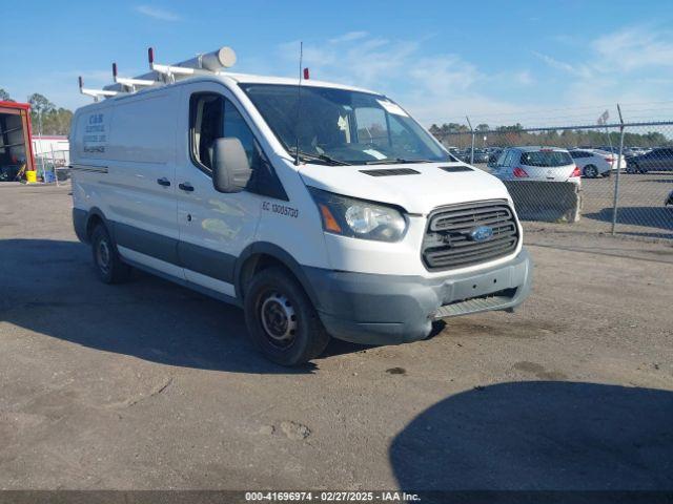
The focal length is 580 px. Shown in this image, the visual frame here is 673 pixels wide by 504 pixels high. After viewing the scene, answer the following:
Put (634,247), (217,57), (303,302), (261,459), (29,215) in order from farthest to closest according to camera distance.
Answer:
1. (29,215)
2. (634,247)
3. (217,57)
4. (303,302)
5. (261,459)

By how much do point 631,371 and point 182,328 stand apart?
397 centimetres

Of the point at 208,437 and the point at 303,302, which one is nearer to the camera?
the point at 208,437

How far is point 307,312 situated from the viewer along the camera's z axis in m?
4.27

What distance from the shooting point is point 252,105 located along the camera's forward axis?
465cm

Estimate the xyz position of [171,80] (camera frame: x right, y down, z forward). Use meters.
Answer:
(-2.05, -2.14, 7.19)

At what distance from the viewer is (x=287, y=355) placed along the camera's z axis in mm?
4492

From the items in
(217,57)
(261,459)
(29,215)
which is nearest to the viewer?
(261,459)

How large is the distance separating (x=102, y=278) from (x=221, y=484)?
16.7ft

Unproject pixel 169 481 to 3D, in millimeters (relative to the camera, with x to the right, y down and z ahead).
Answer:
(-895, 1233, 3104)

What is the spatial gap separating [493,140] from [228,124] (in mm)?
12493

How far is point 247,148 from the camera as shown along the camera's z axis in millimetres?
4621

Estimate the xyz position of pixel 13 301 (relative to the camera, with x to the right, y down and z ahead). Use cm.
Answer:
(-372, 57, 664)

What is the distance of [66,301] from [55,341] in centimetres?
144

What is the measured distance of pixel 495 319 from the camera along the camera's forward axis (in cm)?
580

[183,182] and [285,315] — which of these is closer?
[285,315]

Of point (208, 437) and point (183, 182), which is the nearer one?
point (208, 437)

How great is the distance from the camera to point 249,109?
461 centimetres

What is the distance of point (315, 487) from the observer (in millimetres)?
3037

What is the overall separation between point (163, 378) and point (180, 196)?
1.77 m

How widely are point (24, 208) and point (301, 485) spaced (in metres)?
17.1

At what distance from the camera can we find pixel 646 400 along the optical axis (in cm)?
397

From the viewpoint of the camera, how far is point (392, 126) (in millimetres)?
5508
